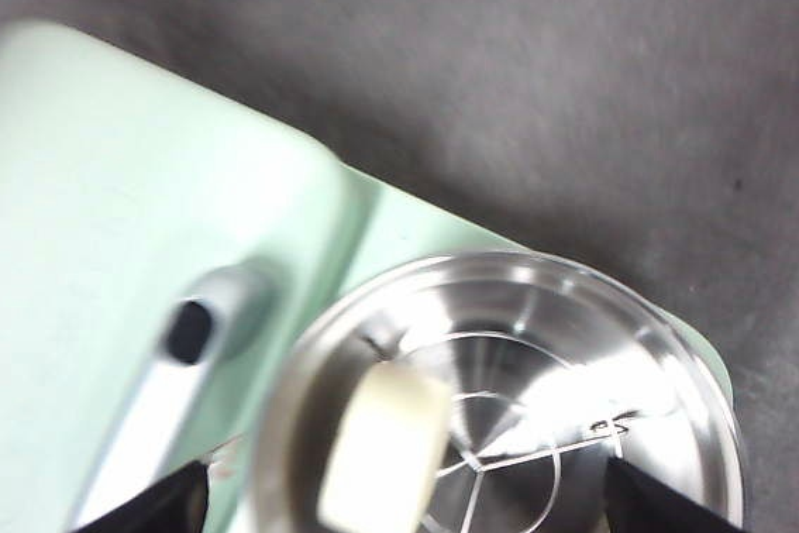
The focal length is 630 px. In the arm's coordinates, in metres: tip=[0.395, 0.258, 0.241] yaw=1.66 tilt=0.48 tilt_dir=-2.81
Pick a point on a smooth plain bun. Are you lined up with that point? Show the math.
Smooth plain bun: pixel (383, 454)
Spot straight below the gripper: (438, 442)
Offset right in the image ≈ -0.018 m
Offset up in the image ≈ -0.004 m
Image right, in the arm's axes = (cos(yaw), sin(yaw)) = (cos(1.66), sin(1.66)) = (-0.089, 0.996)
Image up, in the arm's axes = (-sin(yaw), cos(yaw)) = (-0.996, -0.089)
Move = offset right · image right + offset up · image up = -0.018 · (-0.089, 0.996) + (-0.004) · (-0.996, -0.089) = (0.006, -0.018) m
Goal = tip + move = (0.395, 0.258) + (0.006, -0.018) = (0.401, 0.240) m
Length of the move = √(0.006² + (-0.018)²) = 0.019 m
Lined up (within 0.02 m)? 0.019 < 0.02, so yes
